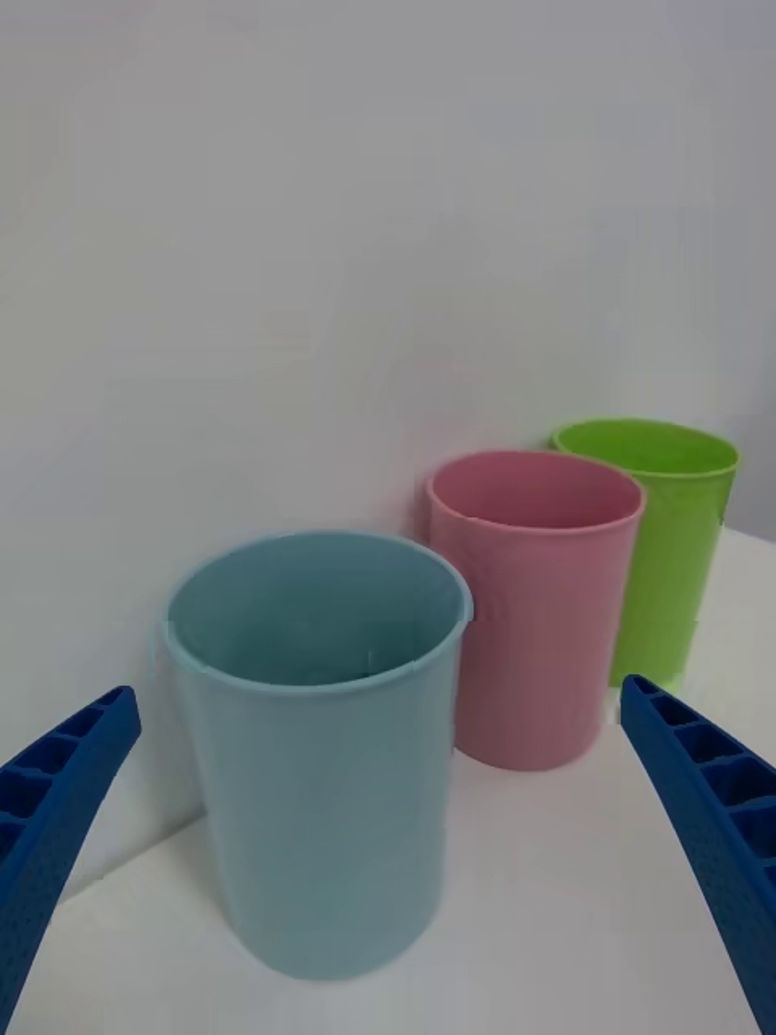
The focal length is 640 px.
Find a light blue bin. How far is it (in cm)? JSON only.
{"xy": [307, 778], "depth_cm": 30.2}
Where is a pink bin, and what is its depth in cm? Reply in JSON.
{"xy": [532, 615], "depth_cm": 45.7}
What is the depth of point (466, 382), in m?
0.530
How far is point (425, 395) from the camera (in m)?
0.505
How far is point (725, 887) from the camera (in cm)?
9.9
